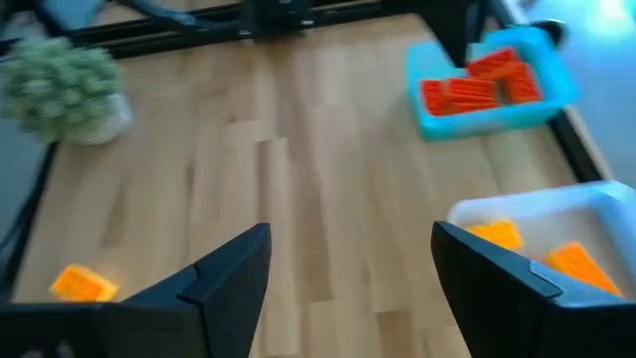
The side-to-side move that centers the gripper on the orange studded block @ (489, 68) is 22 centimeters to the right.
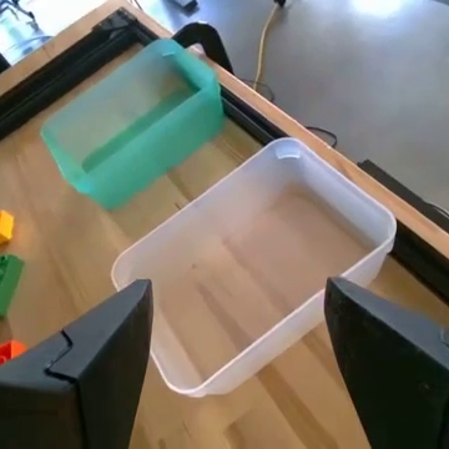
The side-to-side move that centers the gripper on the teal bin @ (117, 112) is 12 centimeters to the left.
